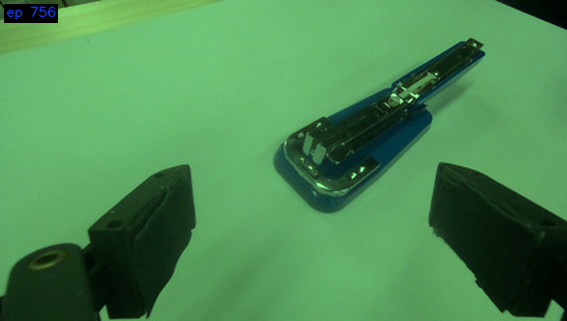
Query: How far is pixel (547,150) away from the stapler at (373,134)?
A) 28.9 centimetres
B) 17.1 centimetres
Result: B) 17.1 centimetres
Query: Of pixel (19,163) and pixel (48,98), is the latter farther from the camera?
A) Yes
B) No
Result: A) Yes
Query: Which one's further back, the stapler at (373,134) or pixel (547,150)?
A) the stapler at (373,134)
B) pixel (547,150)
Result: B) pixel (547,150)
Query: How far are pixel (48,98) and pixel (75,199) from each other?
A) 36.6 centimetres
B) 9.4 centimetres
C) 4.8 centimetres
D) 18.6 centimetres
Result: B) 9.4 centimetres
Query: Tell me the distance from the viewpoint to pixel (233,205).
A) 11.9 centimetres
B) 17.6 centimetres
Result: B) 17.6 centimetres
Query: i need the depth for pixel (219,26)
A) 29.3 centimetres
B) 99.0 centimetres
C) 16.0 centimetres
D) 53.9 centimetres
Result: A) 29.3 centimetres
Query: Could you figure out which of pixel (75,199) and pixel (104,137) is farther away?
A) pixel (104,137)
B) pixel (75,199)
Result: A) pixel (104,137)
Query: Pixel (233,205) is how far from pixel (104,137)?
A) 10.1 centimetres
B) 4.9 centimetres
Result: A) 10.1 centimetres
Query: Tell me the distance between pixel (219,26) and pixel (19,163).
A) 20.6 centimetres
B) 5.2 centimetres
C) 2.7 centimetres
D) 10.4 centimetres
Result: A) 20.6 centimetres
